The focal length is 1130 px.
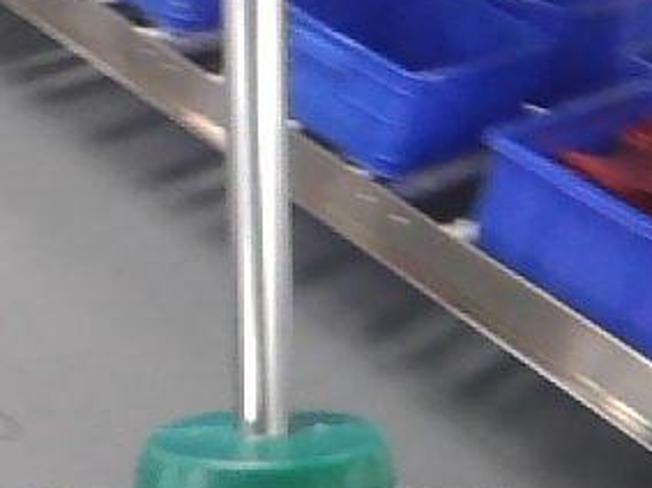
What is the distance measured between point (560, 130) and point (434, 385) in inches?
19.29

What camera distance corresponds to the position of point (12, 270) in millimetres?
1867

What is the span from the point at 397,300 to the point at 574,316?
1.933 feet

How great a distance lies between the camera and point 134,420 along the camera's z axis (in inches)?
64.65

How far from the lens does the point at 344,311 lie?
1941 millimetres

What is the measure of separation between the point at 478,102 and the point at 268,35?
1.63m

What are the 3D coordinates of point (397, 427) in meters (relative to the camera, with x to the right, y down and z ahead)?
(0.109, 0.281, 1.737)

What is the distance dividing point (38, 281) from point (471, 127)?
0.74 meters

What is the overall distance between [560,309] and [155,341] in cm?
66.7

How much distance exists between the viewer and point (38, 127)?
7.304 ft

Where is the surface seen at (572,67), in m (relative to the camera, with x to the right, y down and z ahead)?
(0.408, -0.292, 1.931)

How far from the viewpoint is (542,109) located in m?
1.89

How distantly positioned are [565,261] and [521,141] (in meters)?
0.17

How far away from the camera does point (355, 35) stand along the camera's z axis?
6.405ft

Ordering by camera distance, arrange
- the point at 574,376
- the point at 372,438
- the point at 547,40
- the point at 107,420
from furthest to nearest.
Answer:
the point at 547,40 > the point at 107,420 > the point at 574,376 > the point at 372,438

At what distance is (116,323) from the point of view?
5.926 ft

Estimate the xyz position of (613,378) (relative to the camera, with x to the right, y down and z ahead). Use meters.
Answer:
(0.353, 0.166, 1.413)

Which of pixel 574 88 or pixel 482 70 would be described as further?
pixel 574 88

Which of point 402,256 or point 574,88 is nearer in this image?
point 402,256

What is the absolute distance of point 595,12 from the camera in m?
1.92

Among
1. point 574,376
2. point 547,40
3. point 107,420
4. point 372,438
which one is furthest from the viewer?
point 547,40

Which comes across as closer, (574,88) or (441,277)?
(441,277)

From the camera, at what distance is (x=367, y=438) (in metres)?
0.11
